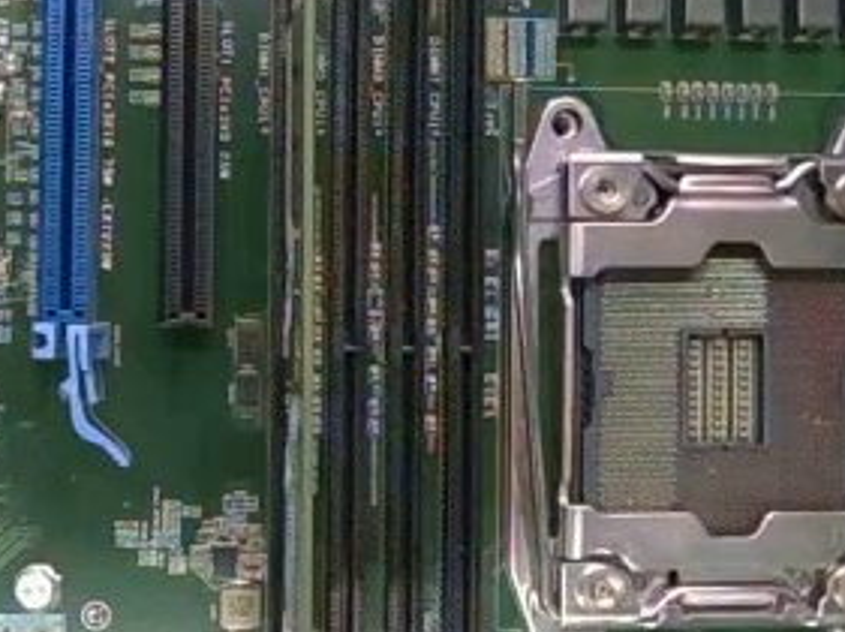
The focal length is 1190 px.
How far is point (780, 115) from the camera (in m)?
0.215
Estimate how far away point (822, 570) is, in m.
0.209
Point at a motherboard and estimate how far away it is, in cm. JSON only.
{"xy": [196, 148], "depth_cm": 20.9}
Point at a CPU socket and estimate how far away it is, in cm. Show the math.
Location: (732, 455)
Endpoints: (735, 157), (735, 624)
Size in pixels = 624 − 157 = 467 px
Actual size ≈ 8.3 cm
Depth = focal length × actual size ÷ size in pixels = 1190 × 8.3 ÷ 467 = 21.1 cm
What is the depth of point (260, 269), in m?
0.211
